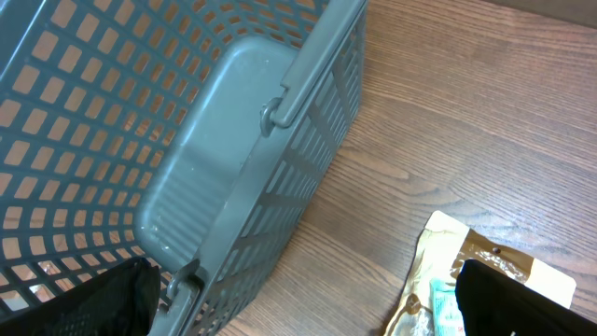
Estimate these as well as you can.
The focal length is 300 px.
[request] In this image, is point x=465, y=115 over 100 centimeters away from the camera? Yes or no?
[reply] no
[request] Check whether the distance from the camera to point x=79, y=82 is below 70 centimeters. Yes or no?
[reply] yes
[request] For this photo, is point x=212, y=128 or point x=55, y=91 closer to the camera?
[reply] point x=55, y=91
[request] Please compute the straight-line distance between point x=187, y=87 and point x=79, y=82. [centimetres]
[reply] 14.7 centimeters
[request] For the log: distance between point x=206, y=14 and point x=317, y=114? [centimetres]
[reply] 26.8 centimeters
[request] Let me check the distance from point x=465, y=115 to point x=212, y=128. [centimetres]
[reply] 35.6 centimeters
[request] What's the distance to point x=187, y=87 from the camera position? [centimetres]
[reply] 43.5 centimeters
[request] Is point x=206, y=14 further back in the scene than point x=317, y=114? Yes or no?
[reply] yes
